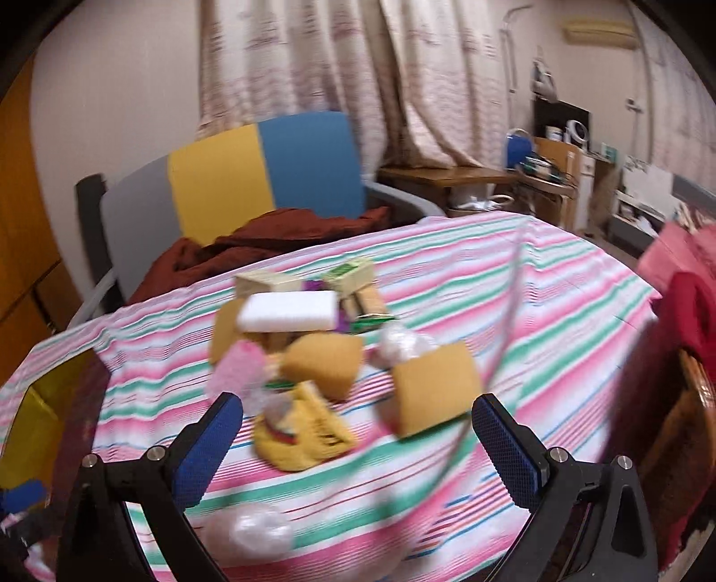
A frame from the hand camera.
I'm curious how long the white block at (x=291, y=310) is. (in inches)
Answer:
I'd say 4.0in.
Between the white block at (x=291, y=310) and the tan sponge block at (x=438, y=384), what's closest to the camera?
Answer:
The tan sponge block is in front.
